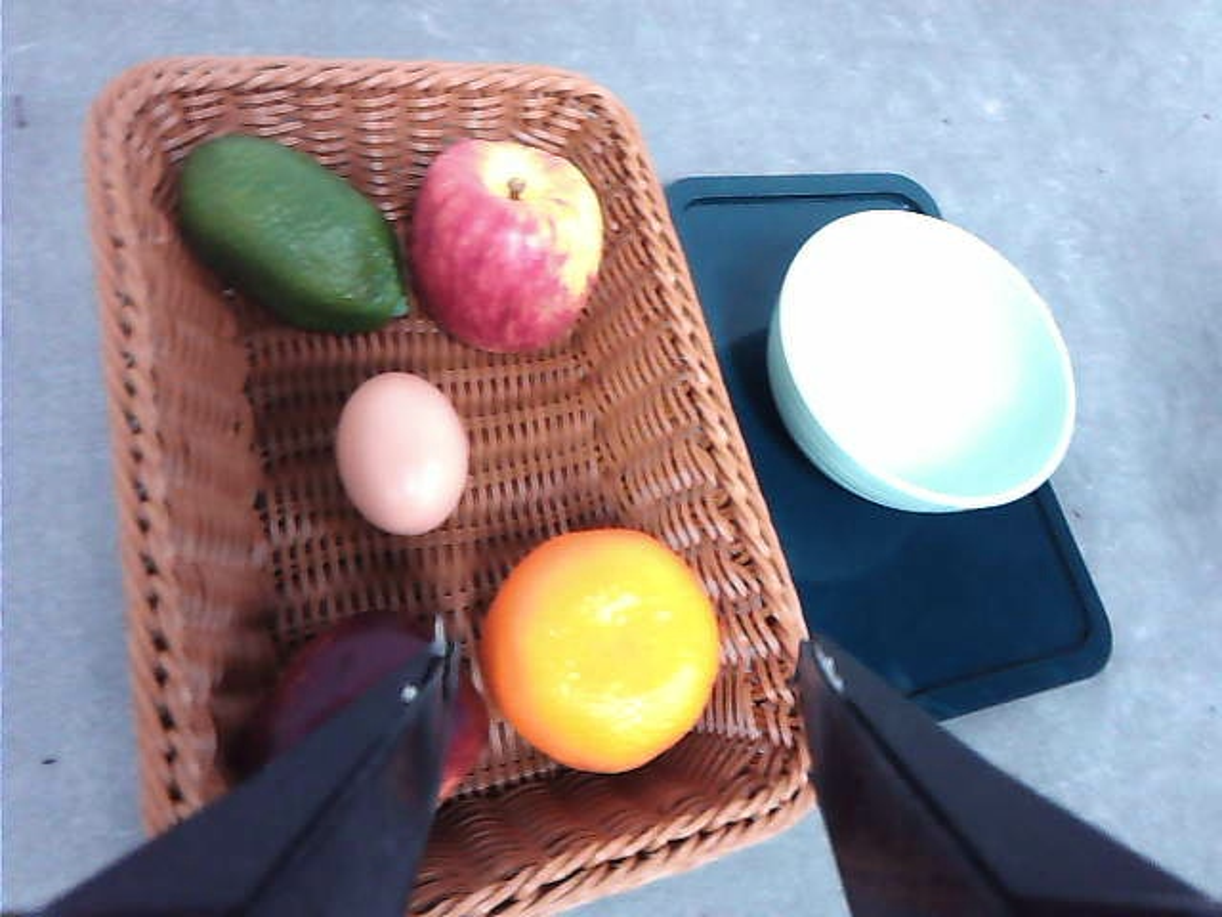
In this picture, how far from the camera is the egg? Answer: 29.1cm.
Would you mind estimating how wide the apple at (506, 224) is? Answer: 6.6cm.
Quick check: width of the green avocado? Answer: 5.2cm.
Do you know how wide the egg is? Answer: 4.3cm.
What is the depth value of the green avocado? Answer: 29.1cm.
